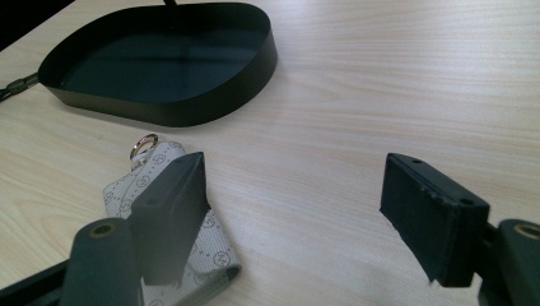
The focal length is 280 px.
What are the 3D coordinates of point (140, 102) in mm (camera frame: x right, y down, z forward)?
(-107, -42, 230)

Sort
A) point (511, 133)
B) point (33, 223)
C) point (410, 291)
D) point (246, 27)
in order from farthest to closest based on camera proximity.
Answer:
point (246, 27) > point (33, 223) > point (511, 133) > point (410, 291)

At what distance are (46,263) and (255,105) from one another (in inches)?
7.47

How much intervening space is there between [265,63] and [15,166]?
0.261 meters

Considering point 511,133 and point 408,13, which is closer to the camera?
point 511,133

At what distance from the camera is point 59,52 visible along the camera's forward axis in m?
0.350

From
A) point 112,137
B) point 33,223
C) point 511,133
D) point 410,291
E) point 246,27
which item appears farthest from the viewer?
point 246,27

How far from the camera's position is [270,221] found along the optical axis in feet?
0.558

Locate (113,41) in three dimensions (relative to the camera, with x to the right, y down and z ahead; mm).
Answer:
(-216, -155, 382)

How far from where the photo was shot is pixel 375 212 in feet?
0.518

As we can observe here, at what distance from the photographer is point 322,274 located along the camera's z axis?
145 millimetres

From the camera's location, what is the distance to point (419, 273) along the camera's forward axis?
135 mm

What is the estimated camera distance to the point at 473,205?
0.208ft

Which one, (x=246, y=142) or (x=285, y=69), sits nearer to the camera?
(x=246, y=142)

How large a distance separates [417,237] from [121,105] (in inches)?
9.94

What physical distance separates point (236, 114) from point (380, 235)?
0.145m

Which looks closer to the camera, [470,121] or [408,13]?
[470,121]

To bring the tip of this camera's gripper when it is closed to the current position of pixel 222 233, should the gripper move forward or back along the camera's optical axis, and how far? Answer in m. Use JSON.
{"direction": "forward", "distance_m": 0.040}

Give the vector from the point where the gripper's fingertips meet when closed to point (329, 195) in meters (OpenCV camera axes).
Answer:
(0.028, 0.020, 0.058)

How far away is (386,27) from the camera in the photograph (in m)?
0.257

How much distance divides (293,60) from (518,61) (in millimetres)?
170

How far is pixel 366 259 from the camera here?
0.473ft

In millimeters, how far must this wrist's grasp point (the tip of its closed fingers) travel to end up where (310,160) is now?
80

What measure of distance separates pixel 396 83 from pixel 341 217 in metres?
0.119

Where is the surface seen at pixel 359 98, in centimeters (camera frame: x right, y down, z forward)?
(6.9, -4.1, 21.2)

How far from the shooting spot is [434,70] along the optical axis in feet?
0.692

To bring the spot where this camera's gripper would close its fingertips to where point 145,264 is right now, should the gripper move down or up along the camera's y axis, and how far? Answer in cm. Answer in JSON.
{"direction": "down", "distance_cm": 2.2}
